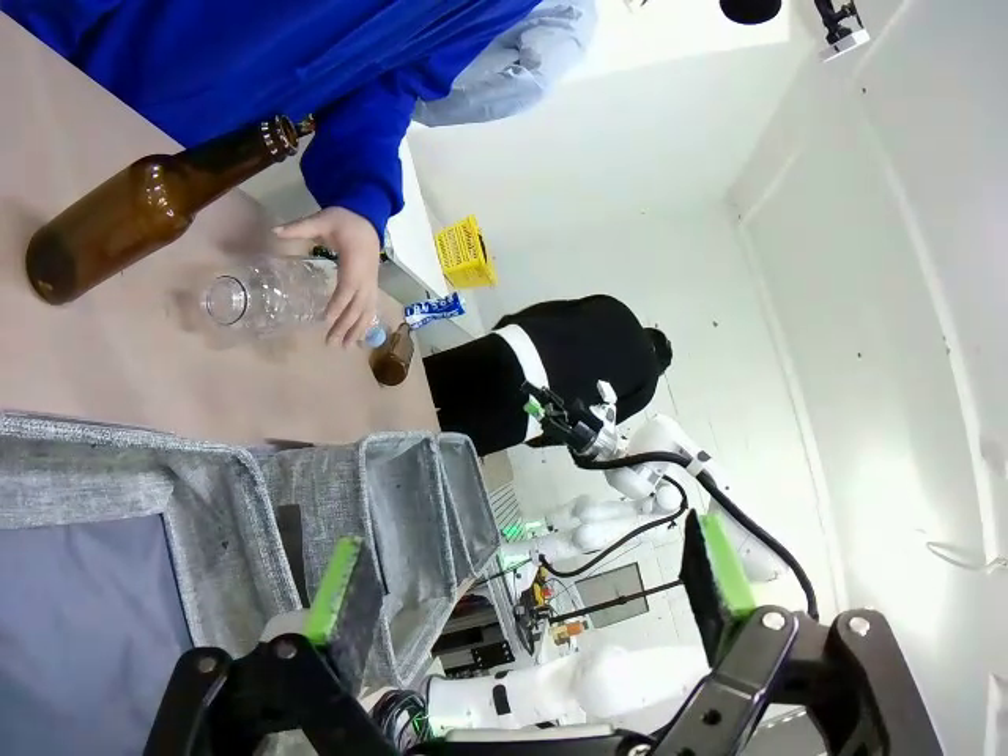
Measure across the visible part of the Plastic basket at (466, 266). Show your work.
Actual span: about 28.0 cm
Edges: (452, 225), (475, 287)
Span in pixels = sqrt((475 - 452)^2 + (287 - 225)^2) = 66 px
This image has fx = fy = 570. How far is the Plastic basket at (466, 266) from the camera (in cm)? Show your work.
Depth = focal length * actual span / span in pixels = 570 * 28.0 / 66 = 241.8 cm
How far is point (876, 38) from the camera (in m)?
1.437
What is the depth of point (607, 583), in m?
2.693
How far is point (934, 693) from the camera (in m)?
2.145
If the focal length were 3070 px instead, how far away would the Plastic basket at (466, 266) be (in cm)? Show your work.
Depth = focal length * actual span / span in pixels = 3070 * 28.0 / 66 = 1302.4 cm
